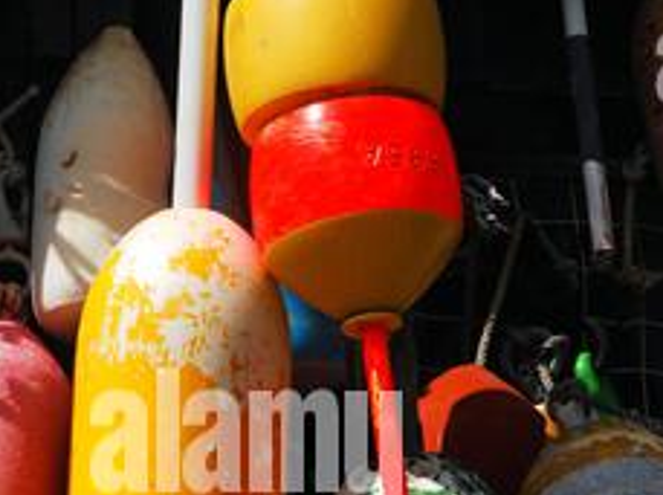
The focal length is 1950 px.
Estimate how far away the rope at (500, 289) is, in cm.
267.2
